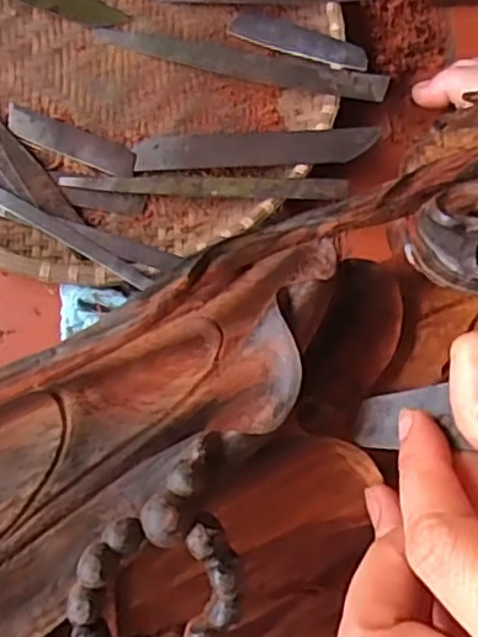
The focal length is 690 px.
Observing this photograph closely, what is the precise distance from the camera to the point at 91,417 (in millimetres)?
208

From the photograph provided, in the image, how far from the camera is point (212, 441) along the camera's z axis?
197 mm

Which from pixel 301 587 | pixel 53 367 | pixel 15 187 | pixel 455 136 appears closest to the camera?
pixel 53 367

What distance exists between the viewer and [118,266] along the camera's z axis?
0.444 m

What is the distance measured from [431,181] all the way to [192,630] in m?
0.160

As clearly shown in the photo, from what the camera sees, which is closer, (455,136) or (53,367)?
(53,367)

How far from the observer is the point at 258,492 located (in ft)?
0.711

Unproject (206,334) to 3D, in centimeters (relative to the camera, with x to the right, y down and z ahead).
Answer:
(-1.1, 0.5, 22.9)

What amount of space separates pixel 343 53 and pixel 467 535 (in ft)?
1.299

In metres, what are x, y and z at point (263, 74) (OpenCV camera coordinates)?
(0.017, -0.175, 0.485)

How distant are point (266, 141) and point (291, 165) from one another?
0.026 meters

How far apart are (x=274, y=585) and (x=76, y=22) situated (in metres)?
0.441

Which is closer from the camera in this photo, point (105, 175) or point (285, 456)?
point (285, 456)

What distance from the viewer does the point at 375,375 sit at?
230 mm

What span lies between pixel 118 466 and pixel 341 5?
0.410 meters

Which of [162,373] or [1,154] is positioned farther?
[1,154]

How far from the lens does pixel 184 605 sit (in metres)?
0.210

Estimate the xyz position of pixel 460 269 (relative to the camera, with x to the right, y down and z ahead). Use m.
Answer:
(0.067, -0.015, 0.210)

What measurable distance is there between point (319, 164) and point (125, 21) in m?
0.194

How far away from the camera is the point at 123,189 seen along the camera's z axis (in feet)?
1.559

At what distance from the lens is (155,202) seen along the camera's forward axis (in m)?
0.481

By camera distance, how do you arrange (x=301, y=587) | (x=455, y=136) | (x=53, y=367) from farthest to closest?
(x=455, y=136) → (x=301, y=587) → (x=53, y=367)

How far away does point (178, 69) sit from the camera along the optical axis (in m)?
0.503
